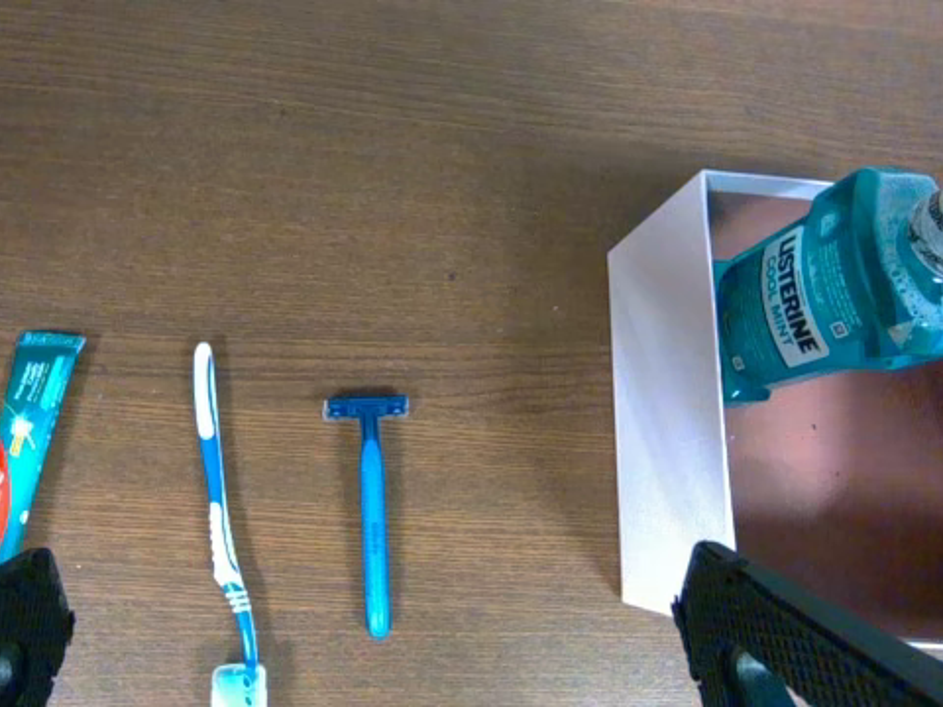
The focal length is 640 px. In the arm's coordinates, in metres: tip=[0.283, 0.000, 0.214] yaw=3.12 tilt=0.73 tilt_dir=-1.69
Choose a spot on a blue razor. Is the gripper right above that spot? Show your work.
Blue razor: at (344, 409)
Where the gripper would land: (335, 548)
Offset right in the picture ~ 0.003 m
Offset up in the picture ~ 0.068 m
Picture right, in the arm's axes = (cos(yaw), sin(yaw)) = (cos(3.12), sin(3.12)) = (-1.000, 0.022)
Picture up, in the arm's axes = (-sin(yaw), cos(yaw)) = (-0.022, -1.000)
Move = offset right * picture right + offset up * picture up = 0.003 * (-1.000, 0.022) + 0.068 * (-0.022, -1.000) = (-0.004, -0.068) m
Goal = tip + move = (0.283, 0.000) + (-0.004, -0.068) = (0.279, -0.068) m
Distance to move = sqrt((-0.004)**2 + (-0.068)**2) = 0.068 m
Lined up (within 0.02 m)? 0.068 >= 0.02, so no
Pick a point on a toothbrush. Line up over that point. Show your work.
Toothbrush: at (240, 678)
Where the gripper would land: (335, 548)
Offset right in the picture ~ -0.041 m
Offset up in the picture ~ -0.056 m
Picture right, in the arm's axes = (cos(yaw), sin(yaw)) = (cos(3.12), sin(3.12)) = (-1.000, 0.022)
Picture up, in the arm's axes = (-sin(yaw), cos(yaw)) = (-0.022, -1.000)
Move = offset right * picture right + offset up * picture up = -0.041 * (-1.000, 0.022) + (-0.056) * (-0.022, -1.000) = (0.042, 0.055) m
Goal = tip + move = (0.283, 0.000) + (0.042, 0.055) = (0.325, 0.055) m
Distance to move = sqrt(0.042**2 + 0.055**2) = 0.069 m
Lined up to begin with (within 0.02 m)? 0.069 >= 0.02, so no
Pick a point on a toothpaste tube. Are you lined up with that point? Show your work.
Toothpaste tube: at (48, 350)
Where the gripper would land: (335, 548)
Offset right in the picture ~ -0.144 m
Offset up in the picture ~ 0.093 m
Picture right, in the arm's axes = (cos(yaw), sin(yaw)) = (cos(3.12), sin(3.12)) = (-1.000, 0.022)
Picture up, in the arm's axes = (-sin(yaw), cos(yaw)) = (-0.022, -1.000)
Move = offset right * picture right + offset up * picture up = -0.144 * (-1.000, 0.022) + 0.093 * (-0.022, -1.000) = (0.142, -0.096) m
Goal = tip + move = (0.283, 0.000) + (0.142, -0.096) = (0.425, -0.096) m
Distance to move = sqrt(0.142**2 + (-0.096)**2) = 0.171 m
Lined up (within 0.02 m)? 0.171 >= 0.02, so no
